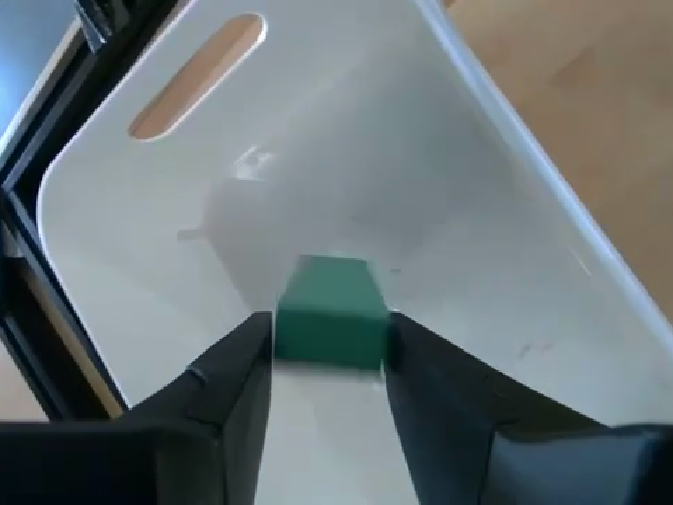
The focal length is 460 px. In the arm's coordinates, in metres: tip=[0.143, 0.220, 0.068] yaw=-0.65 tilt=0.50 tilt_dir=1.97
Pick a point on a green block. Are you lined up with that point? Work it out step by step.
Green block: pixel (331, 331)
Spot straight below the gripper: (333, 335)
Offset right in the picture: about 0.003 m
Offset up in the picture: about 0.004 m
Picture right, in the arm's axes = (cos(yaw), sin(yaw)) = (cos(-0.65), sin(-0.65)) = (0.796, -0.605)
Picture up, in the arm's axes = (-sin(yaw), cos(yaw)) = (0.605, 0.796)
Move = offset right * picture right + offset up * picture up = 0.003 * (0.796, -0.605) + 0.004 * (0.605, 0.796) = (0.005, 0.001) m
Goal = tip + move = (0.143, 0.220) + (0.005, 0.001) = (0.148, 0.221) m
Length of the move = sqrt(0.005^2 + 0.001^2) = 0.005 m
Lined up (within 0.02 m)? 0.005 < 0.02, so yes
